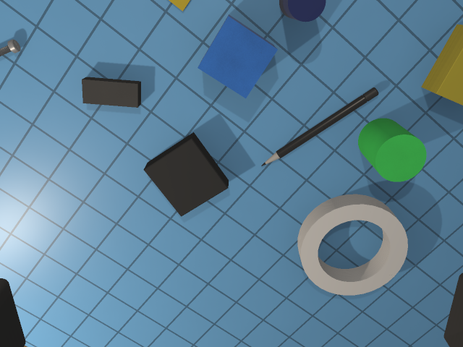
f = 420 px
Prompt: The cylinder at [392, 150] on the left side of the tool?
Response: No

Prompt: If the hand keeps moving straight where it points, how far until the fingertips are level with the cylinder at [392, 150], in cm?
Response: 28.1 cm

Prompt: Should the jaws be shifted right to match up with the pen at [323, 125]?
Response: Yes

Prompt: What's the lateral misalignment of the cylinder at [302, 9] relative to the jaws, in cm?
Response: Right: 5.4 cm

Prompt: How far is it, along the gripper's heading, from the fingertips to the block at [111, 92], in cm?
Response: 32.6 cm

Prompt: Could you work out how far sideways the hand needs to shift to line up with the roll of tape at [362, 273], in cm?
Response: Right: 14.6 cm

